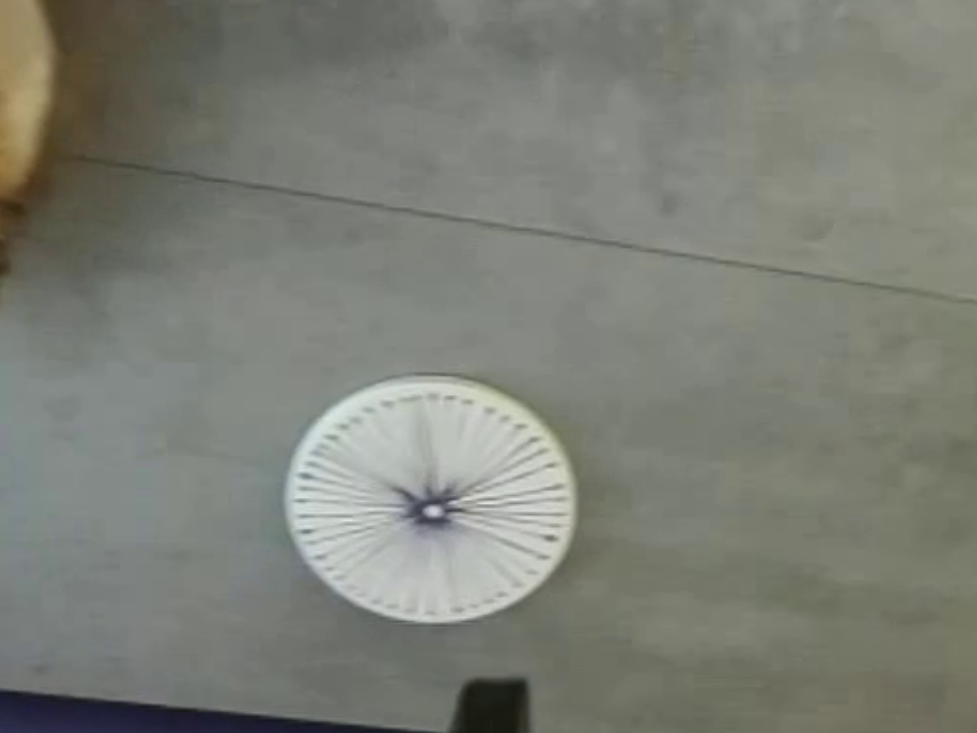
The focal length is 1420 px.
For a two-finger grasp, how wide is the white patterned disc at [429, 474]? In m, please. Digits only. 0.11
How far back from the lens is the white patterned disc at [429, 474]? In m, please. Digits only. 0.52
